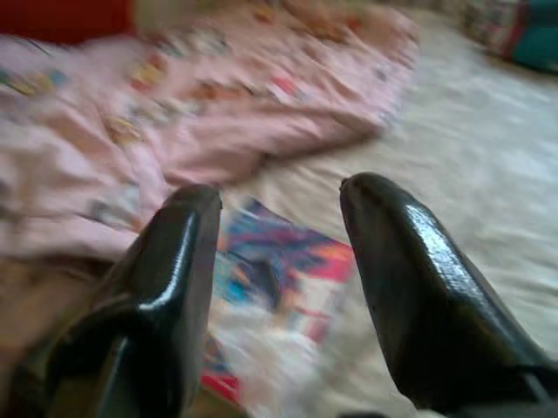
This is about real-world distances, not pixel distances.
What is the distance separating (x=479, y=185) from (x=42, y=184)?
0.546 metres

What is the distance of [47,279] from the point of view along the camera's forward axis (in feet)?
1.051

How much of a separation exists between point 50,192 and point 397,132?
510mm

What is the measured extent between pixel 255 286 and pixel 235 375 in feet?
0.283

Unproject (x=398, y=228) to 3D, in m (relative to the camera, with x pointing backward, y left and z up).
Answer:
(-0.068, -0.024, -0.005)

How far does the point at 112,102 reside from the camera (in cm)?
51.5

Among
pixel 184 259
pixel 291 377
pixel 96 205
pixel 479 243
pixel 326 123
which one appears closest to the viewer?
pixel 184 259

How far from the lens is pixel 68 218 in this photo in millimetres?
318

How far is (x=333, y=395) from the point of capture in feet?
0.901

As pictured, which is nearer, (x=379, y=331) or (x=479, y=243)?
(x=379, y=331)

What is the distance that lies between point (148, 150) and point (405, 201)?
430 mm

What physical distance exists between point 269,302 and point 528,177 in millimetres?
448

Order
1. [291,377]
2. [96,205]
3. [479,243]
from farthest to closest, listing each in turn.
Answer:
[479,243] > [96,205] > [291,377]

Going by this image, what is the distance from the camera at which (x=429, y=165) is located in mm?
529

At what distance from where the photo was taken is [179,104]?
1.872ft

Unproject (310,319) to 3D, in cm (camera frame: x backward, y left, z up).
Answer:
(-32.0, -3.2, -10.4)

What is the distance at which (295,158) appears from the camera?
52.0 cm

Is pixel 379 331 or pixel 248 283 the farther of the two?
pixel 248 283

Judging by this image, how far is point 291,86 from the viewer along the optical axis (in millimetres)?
656

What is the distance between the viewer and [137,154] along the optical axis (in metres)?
0.431

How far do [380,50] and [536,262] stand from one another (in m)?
0.629

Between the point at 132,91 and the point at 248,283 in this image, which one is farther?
the point at 132,91

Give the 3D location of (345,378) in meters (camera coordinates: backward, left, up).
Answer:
(-0.286, -0.057, -0.142)
